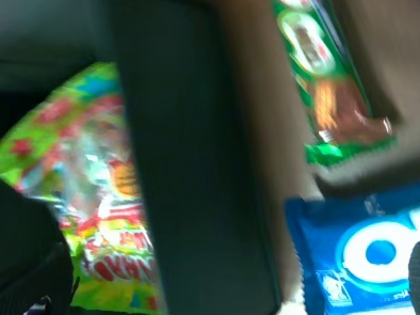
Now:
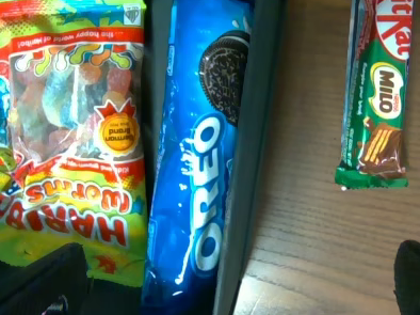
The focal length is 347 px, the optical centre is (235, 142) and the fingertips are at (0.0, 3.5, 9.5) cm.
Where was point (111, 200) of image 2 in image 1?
[140, 241]
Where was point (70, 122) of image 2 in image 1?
[100, 179]
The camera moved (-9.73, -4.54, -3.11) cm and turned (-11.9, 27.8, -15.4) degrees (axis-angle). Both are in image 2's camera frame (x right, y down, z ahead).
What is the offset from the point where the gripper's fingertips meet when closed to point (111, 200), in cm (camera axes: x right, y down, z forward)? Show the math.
Match in image 1: (140, 241)
Lens distortion: small
With the camera's turn undone = (140, 241) rotated by (11.9, -27.8, 15.4) degrees = (-103, 121)
Parallax in x = -103 - 111 = -214 px
Pixels from centre = -103 - 235 = -338 px
Depth = (focal length · move right - pixels from centre · move ahead) / parallax = (347 · (-9.73) - (-338) · (-3.11)) / (-214) = (-3376.31 - 1051.18) / (-214) = -4427.49 / (-214) = 20.7 cm
Right of the camera = (x - centre x) · depth / focal length = (111 - 235) · 20.7 / 347 = -7.4 cm
Down from the camera = (y - centre y) · depth / focal length = (200 - 142) · 20.7 / 347 = 3.5 cm
From the fingertips = (right, down, depth) - fingertips = (-7.4, 3.5, 20.7) - (0.0, 3.5, 9.5) = (-7.4, 0.0, 11.2) cm
Between the fingers? no
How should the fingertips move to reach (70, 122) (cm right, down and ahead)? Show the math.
Match in image 1: (100, 179)
Lens distortion: small
With the camera's turn undone = (100, 179) rotated by (11.9, -27.8, 15.4) degrees = (-164, 22)
Parallax in x = -164 - 70 = -234 px
Pixels from centre = -164 - 235 = -399 px
Depth = (focal length · move right - pixels from centre · move ahead) / parallax = (347 · (-9.73) - (-399) · (-3.11)) / (-234) = (-3376.31 - 1240.89) / (-234) = -4617.2 / (-234) = 19.7 cm
Right of the camera = (x - centre x) · depth / focal length = (70 - 235) · 19.7 / 347 = -9.4 cm
Down from the camera = (y - centre y) · depth / focal length = (122 - 142) · 19.7 / 347 = -1.1 cm
From the fingertips = (right, down, depth) - fingertips = (-9.4, -1.1, 19.7) - (0.0, 3.5, 9.5) = (-9.4, -4.6, 10.2) cm
Between the fingers? no
